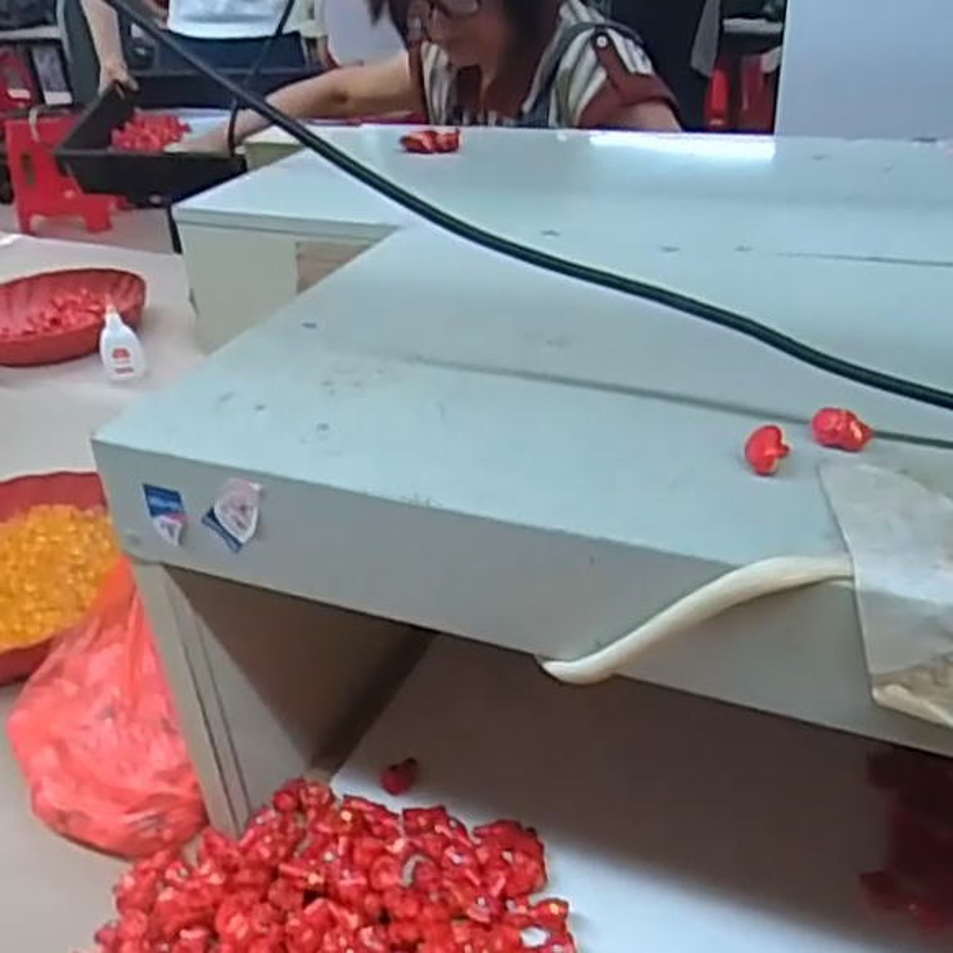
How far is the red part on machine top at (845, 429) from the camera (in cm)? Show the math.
Endpoints: (809, 422), (872, 436)
Real size ≈ 2.4 cm
Size in pixels = √((872 − 809)² + (436 − 422)²) = 65 px
Focal length ≈ 950 px
Distance from the camera = focal length × real size / size in pixels = 950 × 2.4 / 65 = 35.1 cm
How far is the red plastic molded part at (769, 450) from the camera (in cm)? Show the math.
Endpoints: (766, 425), (766, 476)
Real size ≈ 1.9 cm
Size in pixels = 476 − 425 = 51 px
Distance from the camera = focal length × real size / size in pixels = 950 × 1.9 / 51 = 35.4 cm
